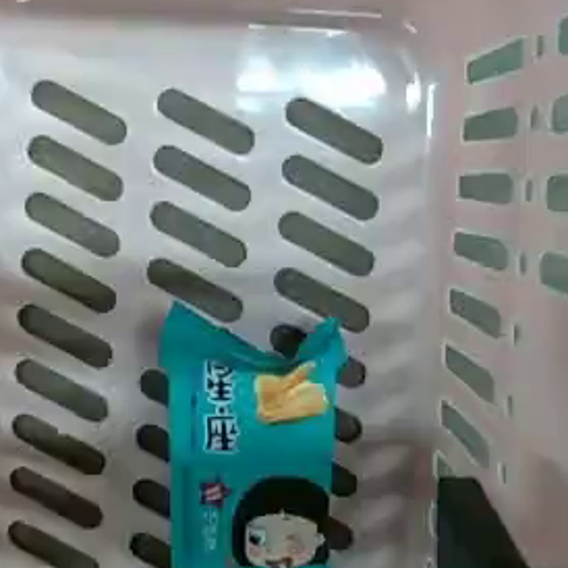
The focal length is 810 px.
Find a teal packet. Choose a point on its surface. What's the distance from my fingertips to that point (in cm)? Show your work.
Where the fingertips would meet: pixel (207, 486), depth ≈ 15.6 cm
Teal packet: pixel (251, 479), depth ≈ 22.7 cm
Ahead = object depth - fingertip depth = 22.7 - 15.6 = 7.1 cm
Right of the fingertips ≈ 0.9 cm
Down from the fingertips ≈ 2.3 cm
Distance = sqrt(ahead^2 + right^2 + down^2) = sqrt(7.1^2 + 0.9^2 + 2.3^2) = 7.5 cm
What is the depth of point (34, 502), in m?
0.266
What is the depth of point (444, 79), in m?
0.250
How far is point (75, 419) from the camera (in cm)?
26.4
